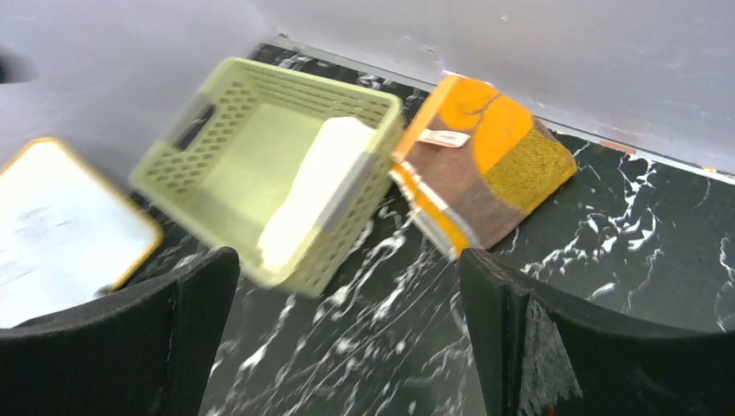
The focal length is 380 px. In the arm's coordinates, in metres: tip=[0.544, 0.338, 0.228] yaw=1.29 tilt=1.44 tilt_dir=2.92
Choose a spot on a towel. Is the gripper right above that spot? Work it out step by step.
Towel: pixel (483, 164)
Where the gripper would land: (450, 350)
Offset right in the image ≈ 0.057 m
Offset up in the image ≈ 0.145 m
Image right, in the arm's axes = (cos(yaw), sin(yaw)) = (cos(1.29), sin(1.29)) = (0.277, 0.961)
Image up, in the arm's axes = (-sin(yaw), cos(yaw)) = (-0.961, 0.277)
Move = offset right * image right + offset up * image up = 0.057 * (0.277, 0.961) + 0.145 * (-0.961, 0.277) = (-0.124, 0.095) m
Goal = tip + move = (0.544, 0.338) + (-0.124, 0.095) = (0.420, 0.433) m
Length of the move = sqrt((-0.124)^2 + 0.095^2) = 0.156 m
Lined up (within 0.02 m)? 0.156 >= 0.02, so no
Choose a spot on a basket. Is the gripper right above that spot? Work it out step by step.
Basket: pixel (215, 173)
Where the gripper would land: (450, 350)
Offset right in the image ≈ -0.295 m
Offset up in the image ≈ 0.259 m
Image right, in the arm's axes = (cos(yaw), sin(yaw)) = (cos(1.29), sin(1.29)) = (0.277, 0.961)
Image up, in the arm's axes = (-sin(yaw), cos(yaw)) = (-0.961, 0.277)
Move = offset right * image right + offset up * image up = -0.295 * (0.277, 0.961) + 0.259 * (-0.961, 0.277) = (-0.331, -0.212) m
Goal = tip + move = (0.544, 0.338) + (-0.331, -0.212) = (0.213, 0.126) m
Length of the move = sqrt((-0.331)^2 + (-0.212)^2) = 0.393 m
Lined up (within 0.02 m)? 0.393 >= 0.02, so no
